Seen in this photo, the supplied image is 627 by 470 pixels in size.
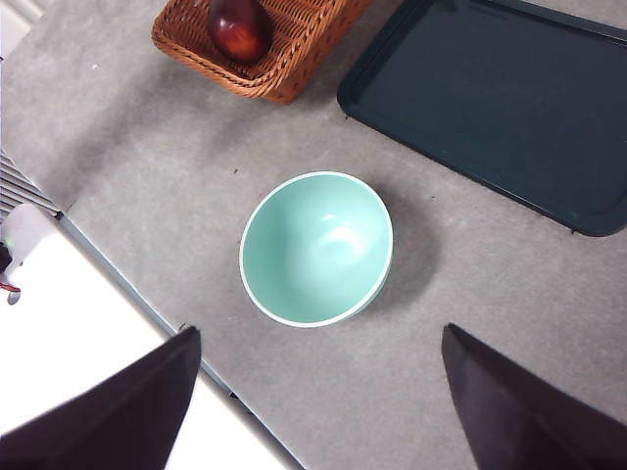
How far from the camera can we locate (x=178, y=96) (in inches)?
20.17

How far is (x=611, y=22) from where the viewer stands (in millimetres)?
362

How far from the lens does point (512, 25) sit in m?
0.390

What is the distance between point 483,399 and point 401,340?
0.244 m

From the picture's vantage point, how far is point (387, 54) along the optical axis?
0.427 m

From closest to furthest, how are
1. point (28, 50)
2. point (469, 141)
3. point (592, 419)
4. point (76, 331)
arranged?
point (592, 419), point (469, 141), point (76, 331), point (28, 50)

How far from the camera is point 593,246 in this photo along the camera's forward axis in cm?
31.2

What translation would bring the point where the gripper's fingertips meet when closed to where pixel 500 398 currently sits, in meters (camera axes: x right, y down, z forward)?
(0.035, 0.004, -0.033)

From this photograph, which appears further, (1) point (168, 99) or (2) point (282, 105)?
(1) point (168, 99)

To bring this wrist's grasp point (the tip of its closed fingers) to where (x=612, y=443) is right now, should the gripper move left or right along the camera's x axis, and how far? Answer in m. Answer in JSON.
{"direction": "right", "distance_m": 0.044}

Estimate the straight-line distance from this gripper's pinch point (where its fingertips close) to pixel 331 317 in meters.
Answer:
0.211

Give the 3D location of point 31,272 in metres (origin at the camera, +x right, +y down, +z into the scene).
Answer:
(-0.321, 0.043, 0.493)

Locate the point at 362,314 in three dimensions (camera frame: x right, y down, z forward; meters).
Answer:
(0.033, 0.065, 0.352)

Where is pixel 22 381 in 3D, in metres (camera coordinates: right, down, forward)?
(-0.301, 0.149, 0.445)

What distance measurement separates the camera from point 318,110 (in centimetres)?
43.7

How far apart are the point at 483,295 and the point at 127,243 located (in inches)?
13.77

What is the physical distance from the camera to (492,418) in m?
0.094

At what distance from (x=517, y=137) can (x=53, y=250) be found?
1.593 feet

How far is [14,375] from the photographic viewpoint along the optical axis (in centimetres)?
45.1

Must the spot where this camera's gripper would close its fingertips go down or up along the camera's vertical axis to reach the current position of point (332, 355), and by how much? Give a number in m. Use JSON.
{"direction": "down", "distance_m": 0.067}

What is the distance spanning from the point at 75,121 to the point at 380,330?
469 millimetres

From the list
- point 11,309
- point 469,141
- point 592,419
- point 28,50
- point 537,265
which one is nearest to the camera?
point 592,419

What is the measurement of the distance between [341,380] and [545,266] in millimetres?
172

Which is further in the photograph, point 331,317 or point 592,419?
point 331,317

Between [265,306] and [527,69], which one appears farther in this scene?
[527,69]

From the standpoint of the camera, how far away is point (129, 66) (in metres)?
0.562

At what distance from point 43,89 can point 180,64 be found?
227mm
